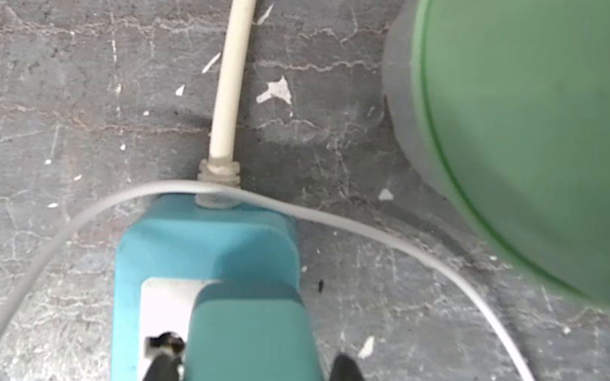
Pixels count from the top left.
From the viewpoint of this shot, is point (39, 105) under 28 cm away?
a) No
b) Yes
b)
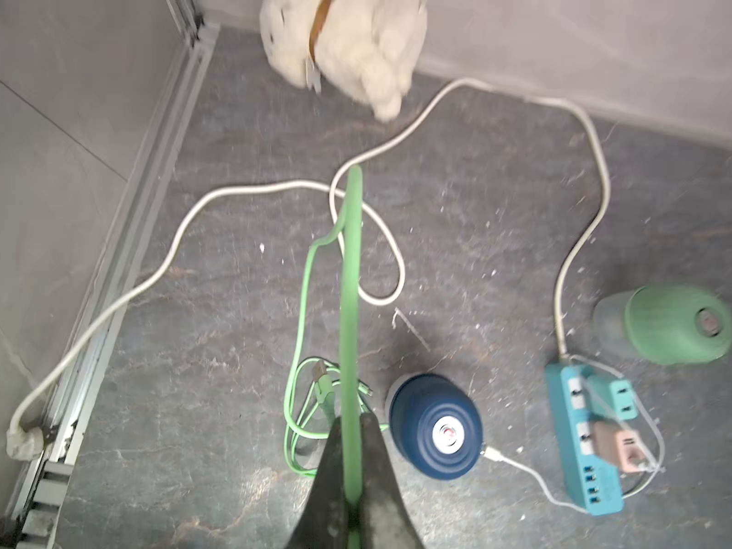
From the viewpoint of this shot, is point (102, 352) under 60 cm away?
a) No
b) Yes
b)
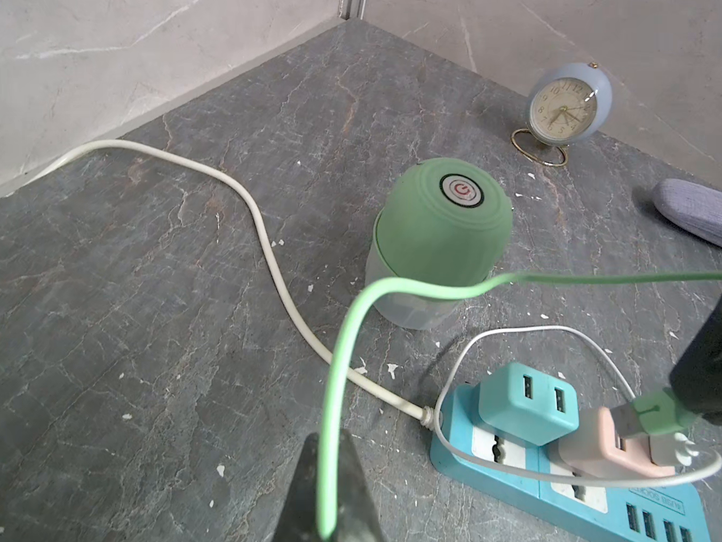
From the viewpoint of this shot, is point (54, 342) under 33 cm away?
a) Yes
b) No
a)
